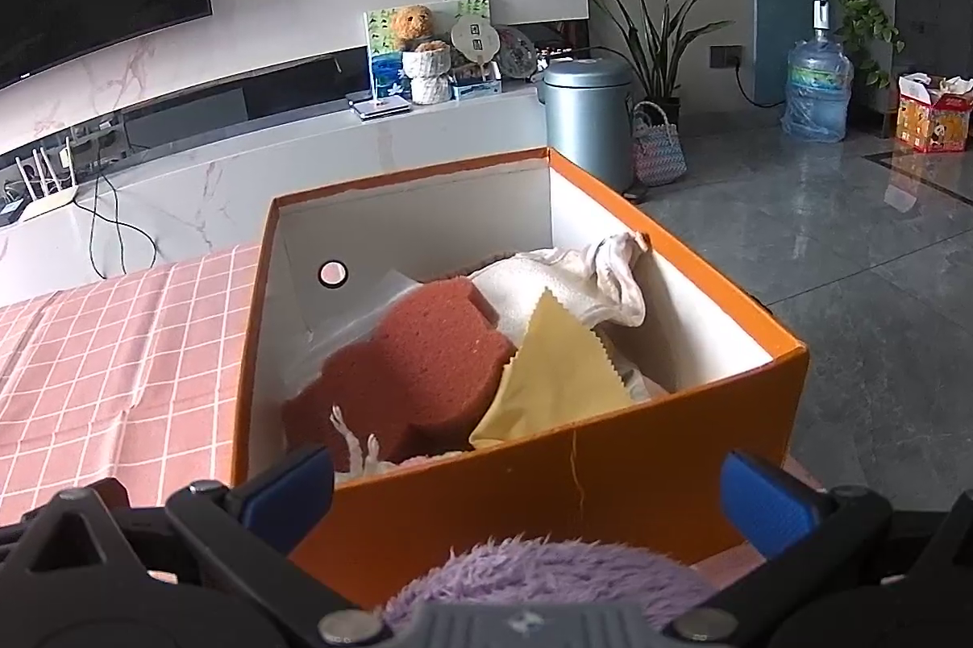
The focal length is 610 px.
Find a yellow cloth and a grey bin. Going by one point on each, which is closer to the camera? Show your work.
Yellow cloth: at (559, 378), depth ≈ 25.6 cm
Grey bin: at (581, 94), depth ≈ 148.0 cm
Compare the depths: 25.6 < 148.0
Closer to the camera: yellow cloth
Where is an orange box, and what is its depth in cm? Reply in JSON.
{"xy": [630, 476], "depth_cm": 20.2}
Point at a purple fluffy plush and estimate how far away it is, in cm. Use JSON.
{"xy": [519, 571], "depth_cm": 12.5}
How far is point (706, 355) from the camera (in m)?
0.28
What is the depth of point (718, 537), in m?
0.25
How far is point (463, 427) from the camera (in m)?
0.23
